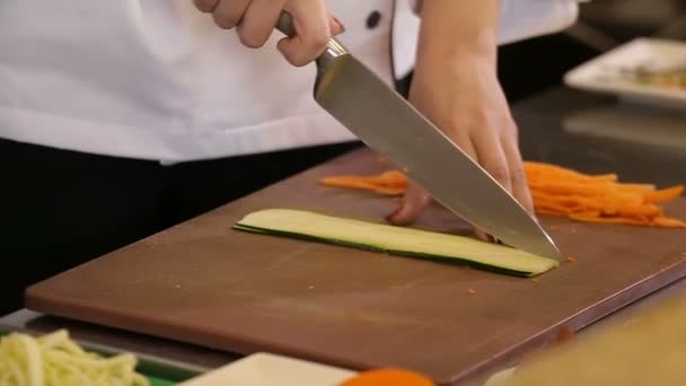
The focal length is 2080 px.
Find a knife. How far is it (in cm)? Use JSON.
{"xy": [419, 148], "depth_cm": 121.3}
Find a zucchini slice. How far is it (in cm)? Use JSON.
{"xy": [394, 240], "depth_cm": 121.9}
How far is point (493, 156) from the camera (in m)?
1.28
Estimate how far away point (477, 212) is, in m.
1.22
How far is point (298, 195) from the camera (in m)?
1.32
